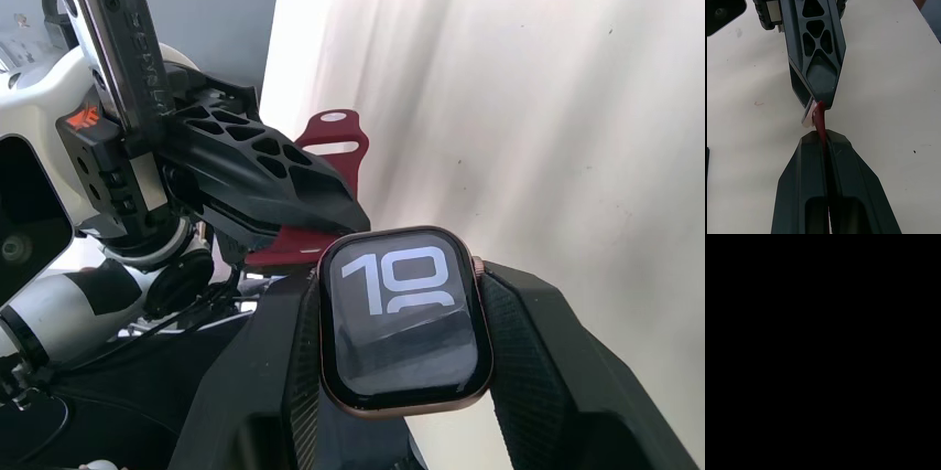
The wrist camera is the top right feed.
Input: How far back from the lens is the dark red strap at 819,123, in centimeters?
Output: 8.8cm
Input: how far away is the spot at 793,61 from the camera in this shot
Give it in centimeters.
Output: 9.2cm
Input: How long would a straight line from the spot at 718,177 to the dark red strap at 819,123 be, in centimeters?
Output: 17.7cm
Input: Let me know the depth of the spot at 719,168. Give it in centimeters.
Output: 21.2cm
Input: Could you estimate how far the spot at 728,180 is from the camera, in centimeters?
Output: 20.2cm
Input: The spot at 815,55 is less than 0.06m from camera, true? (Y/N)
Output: N
